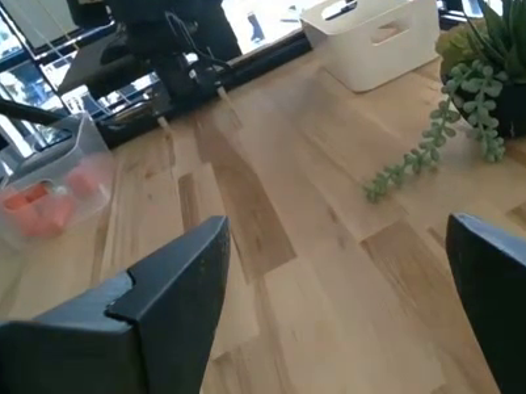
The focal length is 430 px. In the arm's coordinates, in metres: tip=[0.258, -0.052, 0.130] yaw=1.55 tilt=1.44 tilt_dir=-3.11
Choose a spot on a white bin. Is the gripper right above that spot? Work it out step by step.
White bin: pixel (374, 41)
Spot straight below the gripper: below the image
Offset right in the image ≈ 0.052 m
Offset up in the image ≈ 0.409 m
Image right, in the arm's axes = (cos(yaw), sin(yaw)) = (cos(1.55), sin(1.55)) = (0.021, 1.000)
Image up, in the arm's axes = (-sin(yaw), cos(yaw)) = (-1.000, 0.021)
Move = offset right × image right + offset up × image up = 0.052 × (0.021, 1.000) + 0.409 × (-1.000, 0.021) = (-0.408, 0.061) m
Target = tip + move = (0.258, -0.052) + (-0.408, 0.061) = (-0.150, 0.009) m
Distance to move = √((-0.408)² + 0.061²) = 0.413 m
Lined up (within 0.02 m)? 0.413 ≥ 0.02, so no
